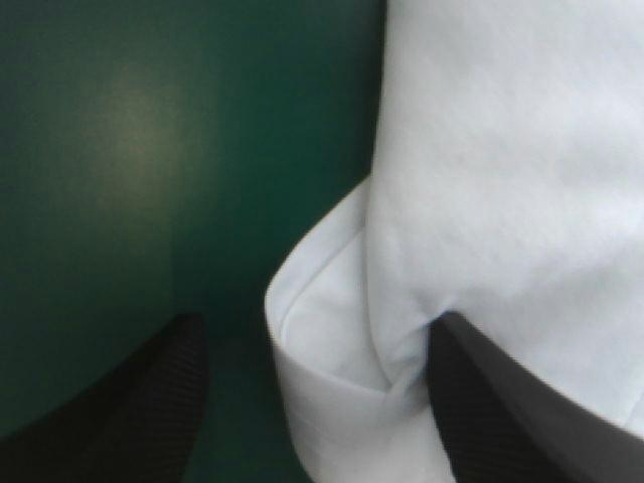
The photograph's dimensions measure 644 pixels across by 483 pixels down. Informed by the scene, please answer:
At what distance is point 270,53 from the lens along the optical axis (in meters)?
0.106

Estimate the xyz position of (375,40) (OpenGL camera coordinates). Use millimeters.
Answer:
(12, 37, -106)

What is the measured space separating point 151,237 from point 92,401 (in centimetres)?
4.7

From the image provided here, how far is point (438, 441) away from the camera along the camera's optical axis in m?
0.131

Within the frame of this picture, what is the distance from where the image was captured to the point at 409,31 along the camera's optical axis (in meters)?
0.102

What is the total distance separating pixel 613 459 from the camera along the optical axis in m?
0.063

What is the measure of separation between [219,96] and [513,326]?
0.285ft

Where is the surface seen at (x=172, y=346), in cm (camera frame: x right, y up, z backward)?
(-2.8, -2.5, -9.7)

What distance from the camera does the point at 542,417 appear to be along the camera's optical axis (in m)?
0.075

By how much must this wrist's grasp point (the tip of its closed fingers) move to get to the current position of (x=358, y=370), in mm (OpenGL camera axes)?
(9, -7, -5)

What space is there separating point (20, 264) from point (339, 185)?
0.081 m

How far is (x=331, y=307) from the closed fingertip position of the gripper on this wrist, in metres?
0.010

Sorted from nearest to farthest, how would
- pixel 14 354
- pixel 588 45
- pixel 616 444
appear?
pixel 616 444, pixel 588 45, pixel 14 354

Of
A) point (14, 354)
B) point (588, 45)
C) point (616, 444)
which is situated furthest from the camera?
point (14, 354)

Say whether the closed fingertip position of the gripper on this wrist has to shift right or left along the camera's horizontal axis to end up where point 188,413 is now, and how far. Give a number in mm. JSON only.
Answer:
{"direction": "left", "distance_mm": 28}

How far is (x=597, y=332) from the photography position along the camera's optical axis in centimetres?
11.9

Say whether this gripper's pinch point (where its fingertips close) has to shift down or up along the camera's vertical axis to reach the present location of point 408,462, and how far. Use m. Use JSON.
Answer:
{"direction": "down", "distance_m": 0.033}

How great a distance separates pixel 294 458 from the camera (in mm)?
138

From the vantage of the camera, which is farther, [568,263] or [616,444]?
[568,263]

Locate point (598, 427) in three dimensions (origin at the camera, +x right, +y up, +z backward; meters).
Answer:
(0.040, -0.030, -0.072)

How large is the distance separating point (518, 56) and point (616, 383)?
83mm

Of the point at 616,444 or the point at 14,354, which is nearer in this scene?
the point at 616,444

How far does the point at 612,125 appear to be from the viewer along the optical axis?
105 millimetres

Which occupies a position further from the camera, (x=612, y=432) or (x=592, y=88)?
(x=592, y=88)

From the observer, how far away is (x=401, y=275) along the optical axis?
0.114 m
